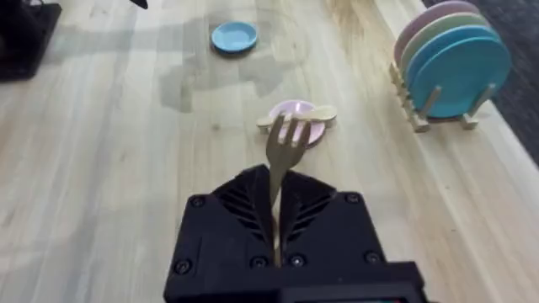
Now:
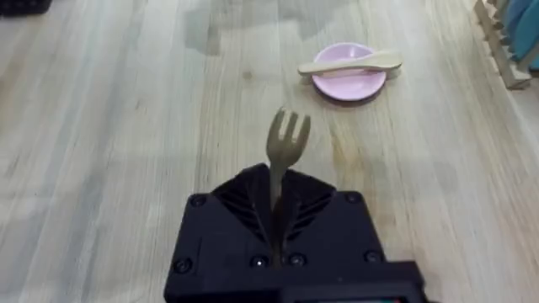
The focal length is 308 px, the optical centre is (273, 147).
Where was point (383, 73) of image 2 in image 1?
[323, 123]
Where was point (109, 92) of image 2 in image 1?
[96, 147]
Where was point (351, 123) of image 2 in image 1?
[300, 164]
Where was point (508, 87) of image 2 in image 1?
[415, 131]
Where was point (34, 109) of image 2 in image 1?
[26, 166]
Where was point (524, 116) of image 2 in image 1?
[426, 152]
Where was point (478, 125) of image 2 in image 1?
[395, 161]
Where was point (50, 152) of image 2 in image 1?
[44, 203]
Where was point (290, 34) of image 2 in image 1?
[249, 93]
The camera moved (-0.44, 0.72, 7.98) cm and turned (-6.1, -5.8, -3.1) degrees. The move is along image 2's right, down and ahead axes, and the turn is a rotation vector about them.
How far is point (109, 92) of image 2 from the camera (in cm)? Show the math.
Match in image 1: (96, 147)
Lens distortion: small
With the camera's turn undone = (96, 147) rotated by (6.1, 5.8, 3.1) degrees = (135, 107)
Shift in x = 135 - 109 = 26 px
Pixels from centre = 135 - 273 = -138 px
Depth = (focal length × move right - pixels from centre × move ahead) / shift = (308 × (-0.44) - (-138) × 7.98) / 26 = (-135.52 - (-1101.24)) / 26 = 965.72 / 26 = 37.1 cm
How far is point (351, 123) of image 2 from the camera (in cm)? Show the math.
Match in image 1: (300, 164)
Lens distortion: small
With the camera's turn undone = (300, 164) rotated by (6.1, 5.8, 3.1) degrees = (332, 133)
Shift in x = 332 - 351 = -19 px
Pixels from centre = 332 - 273 = 59 px
Depth = (focal length × move right - pixels from centre × move ahead) / shift = (308 × (-0.44) - 59 × 7.98) / (-19) = (-135.52 - 470.82) / (-19) = -606.34 / (-19) = 31.9 cm
